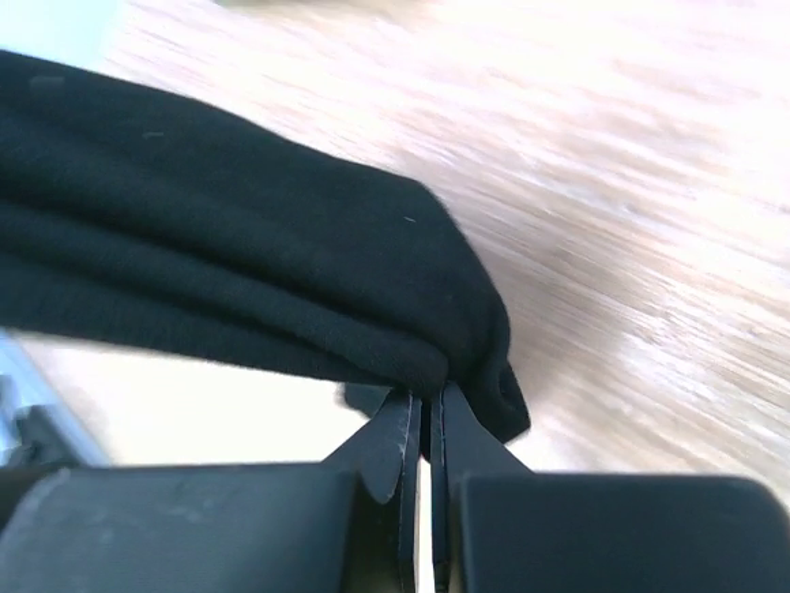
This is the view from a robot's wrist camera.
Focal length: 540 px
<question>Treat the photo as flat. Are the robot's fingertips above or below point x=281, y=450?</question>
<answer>Above.</answer>
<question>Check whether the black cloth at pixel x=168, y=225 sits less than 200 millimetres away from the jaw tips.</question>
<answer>Yes.</answer>
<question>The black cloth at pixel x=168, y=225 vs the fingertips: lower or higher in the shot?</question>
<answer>Higher.</answer>
